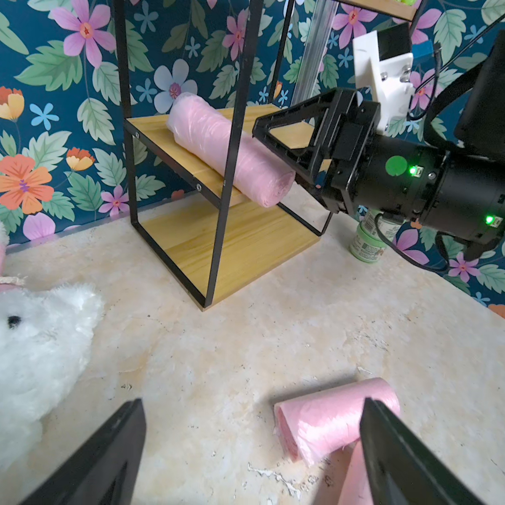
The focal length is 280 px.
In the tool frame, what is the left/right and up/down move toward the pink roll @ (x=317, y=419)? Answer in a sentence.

It needs 6.1 cm right and 18.1 cm down.

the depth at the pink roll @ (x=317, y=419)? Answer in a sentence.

The pink roll @ (x=317, y=419) sits about 28.7 cm away.

